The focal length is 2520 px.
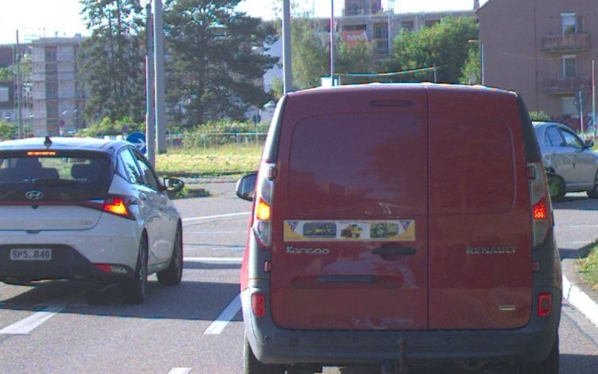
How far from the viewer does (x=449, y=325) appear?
42.7ft

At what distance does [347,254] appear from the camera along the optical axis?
13063 millimetres

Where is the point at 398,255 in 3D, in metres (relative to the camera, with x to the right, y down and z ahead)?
(0.52, 0.35, 13.08)

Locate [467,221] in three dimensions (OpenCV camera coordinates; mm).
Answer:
(874, 178, 13040)

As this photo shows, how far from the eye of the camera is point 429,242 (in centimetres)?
1307

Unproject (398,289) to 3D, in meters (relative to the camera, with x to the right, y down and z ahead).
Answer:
(0.52, 0.53, 13.07)

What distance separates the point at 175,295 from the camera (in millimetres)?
23197

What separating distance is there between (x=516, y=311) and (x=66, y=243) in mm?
8638

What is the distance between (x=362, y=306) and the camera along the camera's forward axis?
1315 cm

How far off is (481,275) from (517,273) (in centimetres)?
19

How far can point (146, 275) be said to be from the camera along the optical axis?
70.1ft

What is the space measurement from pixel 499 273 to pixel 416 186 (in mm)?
625

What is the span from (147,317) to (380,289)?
7.62 meters

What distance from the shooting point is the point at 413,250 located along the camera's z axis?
13.0 m

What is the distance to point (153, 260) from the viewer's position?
2148cm

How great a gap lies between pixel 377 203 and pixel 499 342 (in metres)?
0.96

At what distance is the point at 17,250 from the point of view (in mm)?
21032

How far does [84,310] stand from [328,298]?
27.8ft
